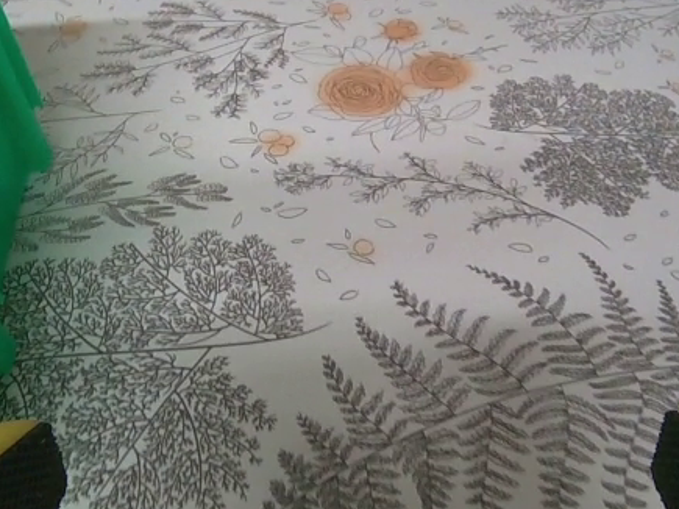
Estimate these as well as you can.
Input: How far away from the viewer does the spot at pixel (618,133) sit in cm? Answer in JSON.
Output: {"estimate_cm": 26.8}
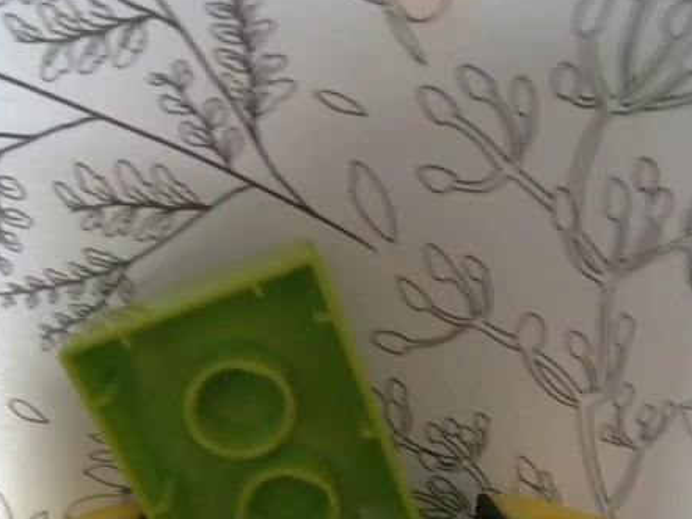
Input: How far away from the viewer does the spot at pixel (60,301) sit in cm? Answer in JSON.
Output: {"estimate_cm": 7.9}
